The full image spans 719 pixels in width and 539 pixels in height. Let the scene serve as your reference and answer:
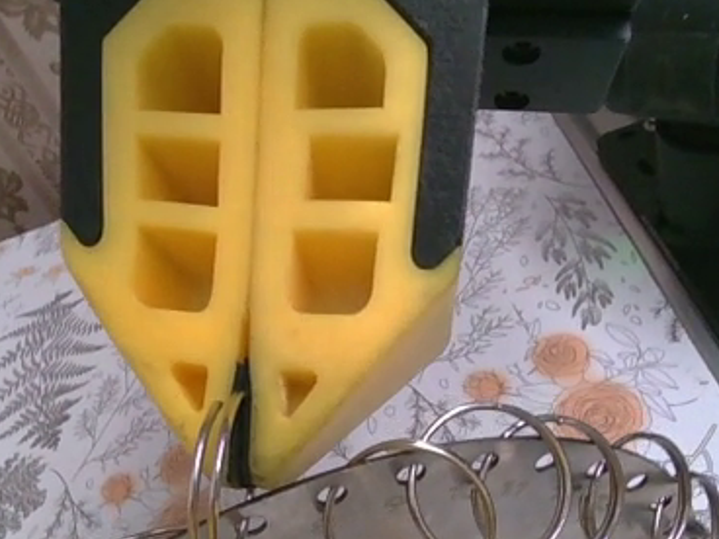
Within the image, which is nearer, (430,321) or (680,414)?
(430,321)

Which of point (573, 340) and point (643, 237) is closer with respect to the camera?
point (573, 340)

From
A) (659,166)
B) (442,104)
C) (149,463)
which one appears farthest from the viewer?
(149,463)

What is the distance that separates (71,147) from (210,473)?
0.045 m

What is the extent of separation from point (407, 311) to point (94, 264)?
1.55 inches

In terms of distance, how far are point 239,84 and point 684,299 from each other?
333 millimetres

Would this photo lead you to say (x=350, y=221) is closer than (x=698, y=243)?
Yes

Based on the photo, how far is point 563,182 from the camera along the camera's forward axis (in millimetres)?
472

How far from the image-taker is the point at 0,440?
0.456 meters

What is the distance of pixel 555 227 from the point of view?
44.4 centimetres

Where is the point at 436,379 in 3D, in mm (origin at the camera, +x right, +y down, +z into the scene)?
(39, 56, 386)

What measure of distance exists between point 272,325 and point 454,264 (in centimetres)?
2.3

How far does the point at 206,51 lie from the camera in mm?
97

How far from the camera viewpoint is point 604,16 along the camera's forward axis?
130 millimetres

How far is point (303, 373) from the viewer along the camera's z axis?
0.093 metres

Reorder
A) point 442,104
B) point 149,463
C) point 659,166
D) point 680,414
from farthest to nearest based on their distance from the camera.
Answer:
1. point 149,463
2. point 659,166
3. point 680,414
4. point 442,104

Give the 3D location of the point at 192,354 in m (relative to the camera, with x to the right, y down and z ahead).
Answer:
(-0.021, 0.011, 0.093)

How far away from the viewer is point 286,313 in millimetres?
92

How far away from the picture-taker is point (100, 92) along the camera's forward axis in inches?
3.72

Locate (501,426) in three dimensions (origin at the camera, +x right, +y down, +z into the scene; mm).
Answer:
(65, 73, 354)

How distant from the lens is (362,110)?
0.298 feet

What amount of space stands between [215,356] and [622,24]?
8.6cm
